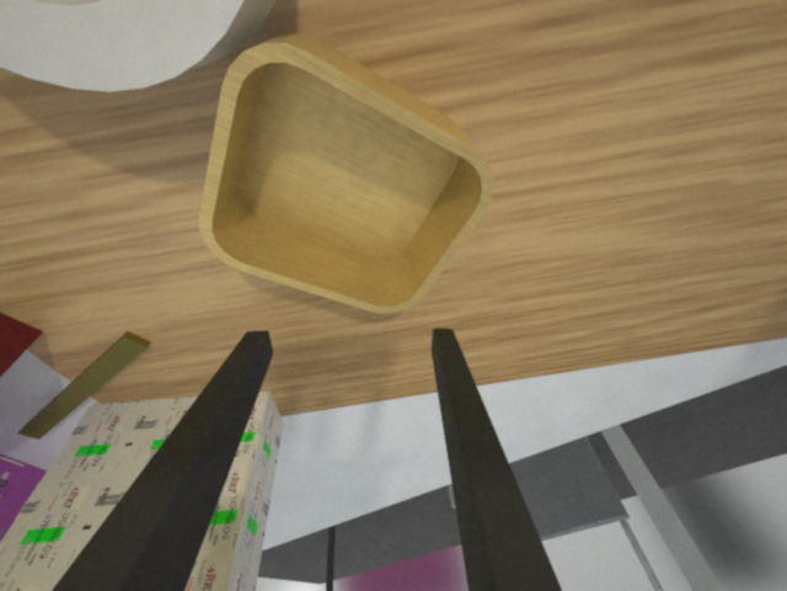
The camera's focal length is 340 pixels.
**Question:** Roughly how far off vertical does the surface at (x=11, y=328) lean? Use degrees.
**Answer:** 0 deg.

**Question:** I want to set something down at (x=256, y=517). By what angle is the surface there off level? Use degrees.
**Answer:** 90 deg.

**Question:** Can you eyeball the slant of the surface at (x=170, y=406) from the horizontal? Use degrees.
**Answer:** 90 deg.

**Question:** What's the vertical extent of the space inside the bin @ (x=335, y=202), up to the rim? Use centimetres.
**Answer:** 4.0 centimeters.

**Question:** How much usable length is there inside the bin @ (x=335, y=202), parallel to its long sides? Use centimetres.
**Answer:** 9.2 centimeters.

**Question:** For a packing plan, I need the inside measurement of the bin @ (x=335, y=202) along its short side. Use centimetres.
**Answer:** 7.8 centimeters.

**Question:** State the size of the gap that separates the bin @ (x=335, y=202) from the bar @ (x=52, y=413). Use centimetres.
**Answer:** 12.9 centimeters.

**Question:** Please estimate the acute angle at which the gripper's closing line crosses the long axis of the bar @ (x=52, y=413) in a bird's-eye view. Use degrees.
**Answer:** 38 deg.

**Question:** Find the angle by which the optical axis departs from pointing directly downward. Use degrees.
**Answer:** 41 deg.

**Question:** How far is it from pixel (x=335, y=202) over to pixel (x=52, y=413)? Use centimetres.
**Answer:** 29.2 centimeters.

